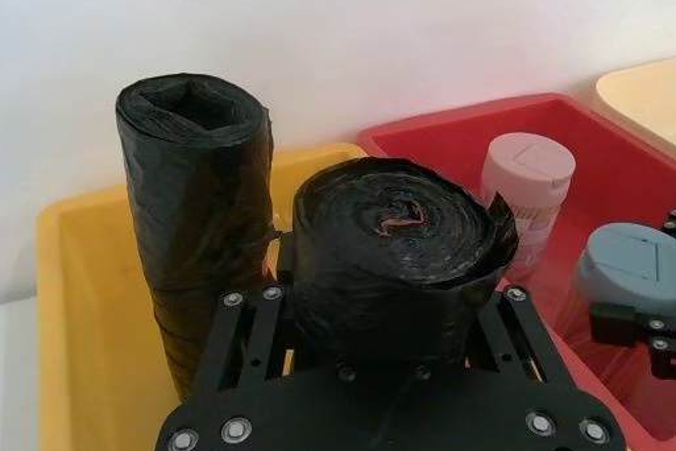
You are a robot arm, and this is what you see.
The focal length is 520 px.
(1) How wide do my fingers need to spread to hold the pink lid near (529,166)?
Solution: About 4.9 cm.
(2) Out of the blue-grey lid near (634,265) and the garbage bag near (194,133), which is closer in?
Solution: The garbage bag.
